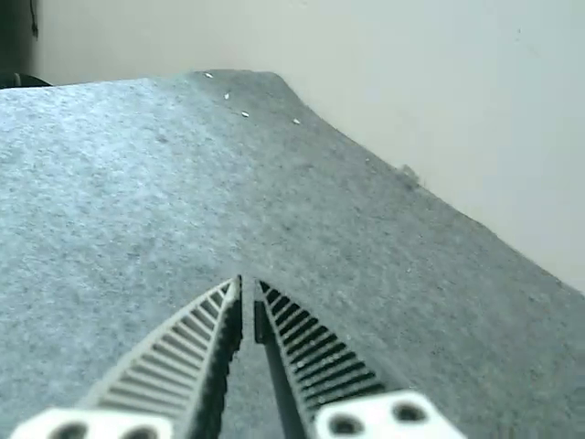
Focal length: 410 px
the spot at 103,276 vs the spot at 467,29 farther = spot at 467,29
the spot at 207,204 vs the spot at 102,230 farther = spot at 207,204
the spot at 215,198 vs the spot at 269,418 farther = spot at 215,198
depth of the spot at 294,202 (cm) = 34
